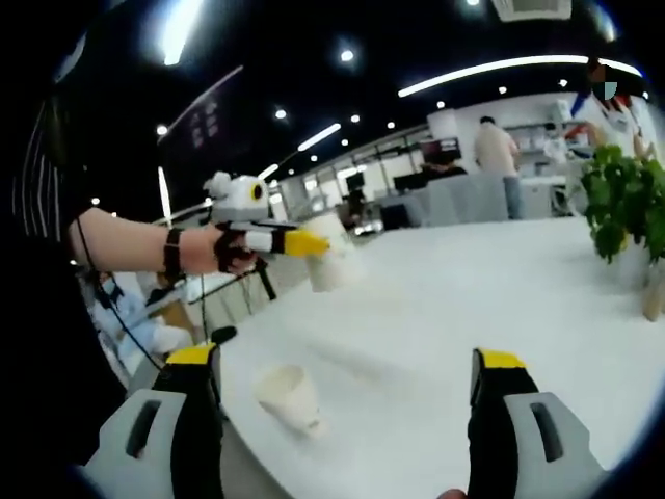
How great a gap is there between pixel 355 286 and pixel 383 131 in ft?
17.37

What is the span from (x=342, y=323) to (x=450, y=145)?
3080 millimetres

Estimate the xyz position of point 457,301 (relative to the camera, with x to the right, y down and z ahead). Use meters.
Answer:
(0.256, 0.110, 0.444)

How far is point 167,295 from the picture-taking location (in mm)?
1496

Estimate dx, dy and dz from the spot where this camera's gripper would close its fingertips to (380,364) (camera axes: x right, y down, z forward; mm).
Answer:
(52, 138, 219)

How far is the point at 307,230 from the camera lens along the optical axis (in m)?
0.25

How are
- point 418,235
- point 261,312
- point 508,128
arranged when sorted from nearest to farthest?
point 261,312
point 418,235
point 508,128

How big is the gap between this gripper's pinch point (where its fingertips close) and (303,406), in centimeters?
15.6

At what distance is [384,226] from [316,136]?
2499 millimetres

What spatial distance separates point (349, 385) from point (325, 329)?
20.2 centimetres

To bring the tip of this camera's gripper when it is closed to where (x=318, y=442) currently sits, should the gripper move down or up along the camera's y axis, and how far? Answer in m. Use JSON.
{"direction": "down", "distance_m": 0.201}

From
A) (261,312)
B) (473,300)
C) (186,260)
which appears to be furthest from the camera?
(261,312)

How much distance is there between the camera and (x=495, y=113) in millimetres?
3112

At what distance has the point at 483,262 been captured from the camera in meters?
0.57

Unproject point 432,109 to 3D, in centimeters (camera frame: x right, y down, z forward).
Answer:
(209.4, -339.8, 411.7)

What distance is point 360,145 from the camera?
5036 millimetres

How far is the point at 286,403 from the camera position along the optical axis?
195 mm

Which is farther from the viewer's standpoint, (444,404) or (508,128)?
(508,128)

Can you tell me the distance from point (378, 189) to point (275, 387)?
212.99 inches

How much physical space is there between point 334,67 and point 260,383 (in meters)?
3.44

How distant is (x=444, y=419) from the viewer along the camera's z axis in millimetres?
200

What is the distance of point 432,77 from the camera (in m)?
2.60

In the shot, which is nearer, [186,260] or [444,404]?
[444,404]

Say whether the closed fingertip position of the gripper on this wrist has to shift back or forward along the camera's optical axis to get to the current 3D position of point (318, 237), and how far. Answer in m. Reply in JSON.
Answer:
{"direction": "forward", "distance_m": 0.115}

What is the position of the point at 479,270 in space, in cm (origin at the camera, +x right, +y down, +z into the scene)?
(38.0, 4.9, 53.8)

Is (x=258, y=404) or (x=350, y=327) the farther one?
(x=350, y=327)

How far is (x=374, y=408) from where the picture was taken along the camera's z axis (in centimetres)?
25.9
